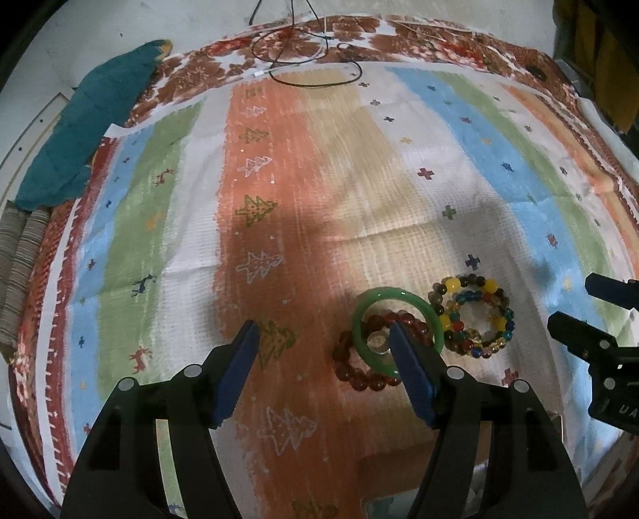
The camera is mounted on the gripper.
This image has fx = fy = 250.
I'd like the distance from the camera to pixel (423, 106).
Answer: About 30.9 centimetres
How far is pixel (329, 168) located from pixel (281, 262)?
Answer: About 12.1 centimetres
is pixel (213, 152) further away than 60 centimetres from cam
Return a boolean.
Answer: False
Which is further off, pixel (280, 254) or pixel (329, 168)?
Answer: Pixel (329, 168)
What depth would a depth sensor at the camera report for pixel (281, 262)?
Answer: About 20.8 centimetres
